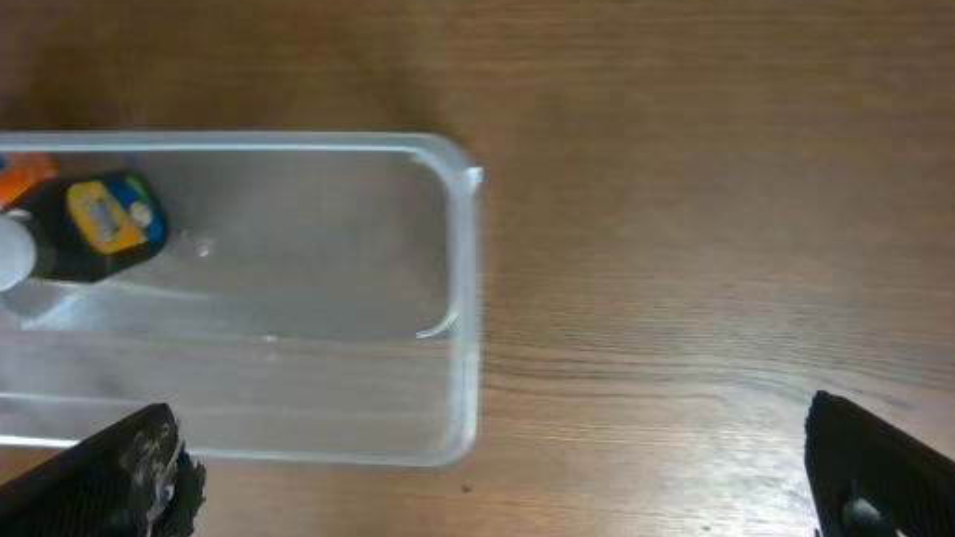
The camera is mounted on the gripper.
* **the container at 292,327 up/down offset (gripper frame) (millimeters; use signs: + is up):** -130
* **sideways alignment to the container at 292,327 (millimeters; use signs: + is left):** 103
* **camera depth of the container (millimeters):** 346
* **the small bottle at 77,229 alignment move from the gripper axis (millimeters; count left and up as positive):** 178, -46
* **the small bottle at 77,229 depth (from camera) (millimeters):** 270
